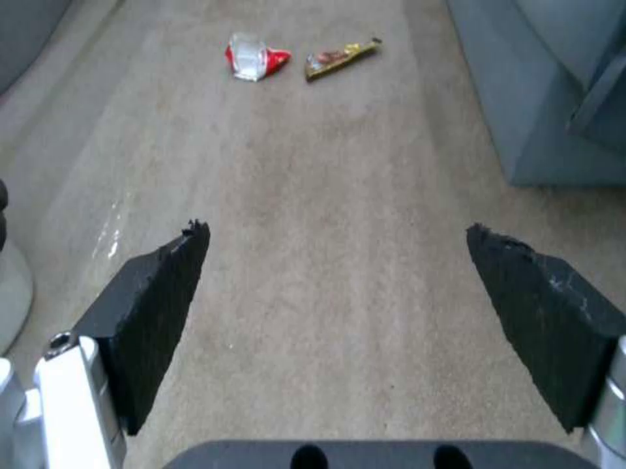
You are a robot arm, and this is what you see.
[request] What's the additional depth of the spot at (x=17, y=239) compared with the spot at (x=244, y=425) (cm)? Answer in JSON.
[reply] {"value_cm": 19.9}
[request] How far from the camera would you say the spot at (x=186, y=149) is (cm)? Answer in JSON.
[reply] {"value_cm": 68.6}
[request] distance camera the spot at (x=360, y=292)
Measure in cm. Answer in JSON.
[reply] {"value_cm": 47.9}
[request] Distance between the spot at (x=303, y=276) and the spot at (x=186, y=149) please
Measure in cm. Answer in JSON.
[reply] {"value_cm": 36.9}
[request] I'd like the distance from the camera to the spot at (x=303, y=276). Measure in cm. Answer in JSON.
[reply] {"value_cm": 50.2}
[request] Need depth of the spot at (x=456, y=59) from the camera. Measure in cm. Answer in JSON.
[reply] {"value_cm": 74.5}
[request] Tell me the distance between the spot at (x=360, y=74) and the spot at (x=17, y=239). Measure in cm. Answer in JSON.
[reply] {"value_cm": 75.6}
